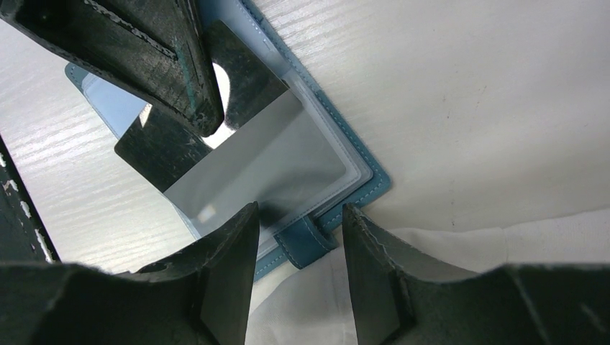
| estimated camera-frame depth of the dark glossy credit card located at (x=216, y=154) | 15.4 cm |
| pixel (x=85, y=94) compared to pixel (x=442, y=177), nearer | pixel (x=442, y=177) |
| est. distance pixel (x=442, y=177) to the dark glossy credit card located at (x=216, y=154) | 11.0 cm |
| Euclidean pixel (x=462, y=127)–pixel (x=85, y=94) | 20.0 cm |
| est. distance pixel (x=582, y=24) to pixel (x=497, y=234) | 9.5 cm |
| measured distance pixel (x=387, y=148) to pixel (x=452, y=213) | 4.4 cm |
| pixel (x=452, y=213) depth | 15.0 cm |
